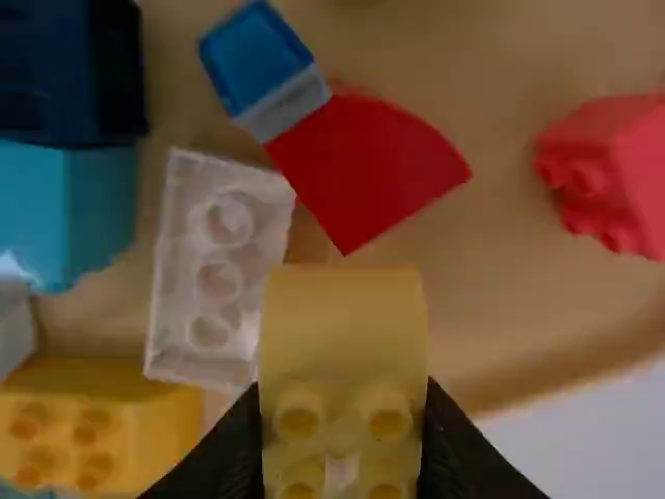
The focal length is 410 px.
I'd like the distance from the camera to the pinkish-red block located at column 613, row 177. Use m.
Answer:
0.083 m.
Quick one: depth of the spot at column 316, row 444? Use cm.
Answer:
7.4 cm.
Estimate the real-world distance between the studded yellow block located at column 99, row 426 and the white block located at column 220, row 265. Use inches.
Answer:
2.2 in.
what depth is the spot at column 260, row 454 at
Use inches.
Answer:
3.0 in.
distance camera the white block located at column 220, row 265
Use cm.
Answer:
9.9 cm.
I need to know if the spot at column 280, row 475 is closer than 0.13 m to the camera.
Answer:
Yes.
